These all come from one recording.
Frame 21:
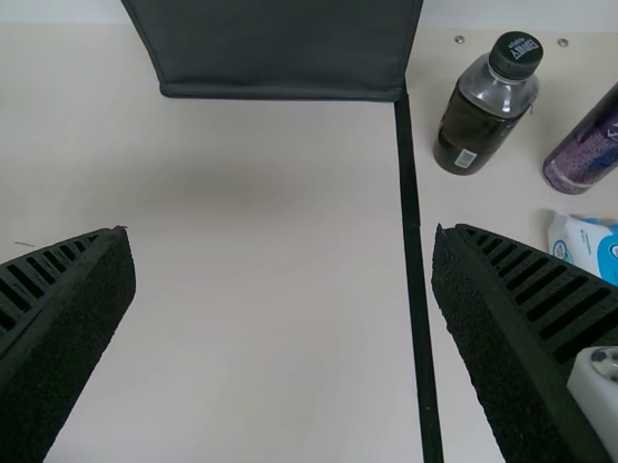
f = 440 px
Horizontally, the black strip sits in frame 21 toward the right.
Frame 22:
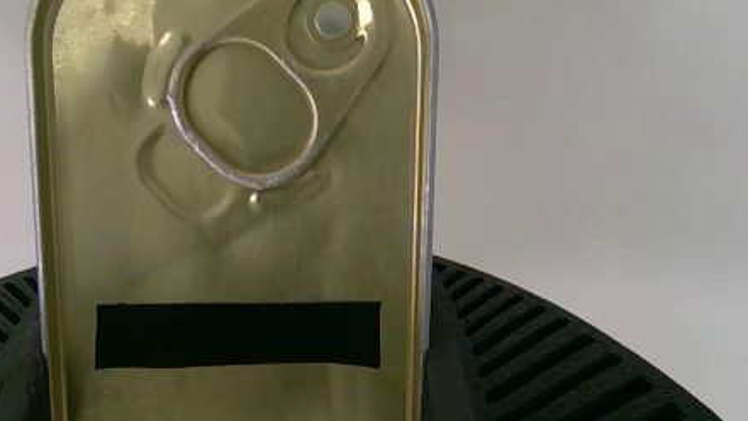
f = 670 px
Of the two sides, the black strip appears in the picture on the left.
